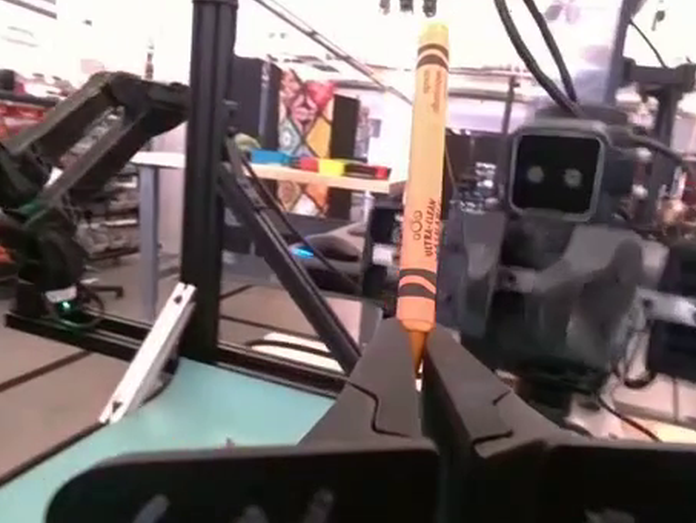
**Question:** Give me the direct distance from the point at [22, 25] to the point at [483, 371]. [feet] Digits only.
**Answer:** 16.4

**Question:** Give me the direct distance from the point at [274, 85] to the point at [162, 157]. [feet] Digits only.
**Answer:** 5.1

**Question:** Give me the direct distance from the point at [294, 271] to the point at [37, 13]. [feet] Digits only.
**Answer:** 15.3

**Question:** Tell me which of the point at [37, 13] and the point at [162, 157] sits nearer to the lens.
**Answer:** point at [162, 157]

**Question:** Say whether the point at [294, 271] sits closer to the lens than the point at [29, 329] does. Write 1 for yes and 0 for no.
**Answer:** 1

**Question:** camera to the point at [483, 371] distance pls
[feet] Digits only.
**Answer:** 0.3

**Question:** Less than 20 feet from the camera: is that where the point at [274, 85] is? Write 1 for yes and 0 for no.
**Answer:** 1

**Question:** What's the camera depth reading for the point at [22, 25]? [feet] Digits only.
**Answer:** 12.9

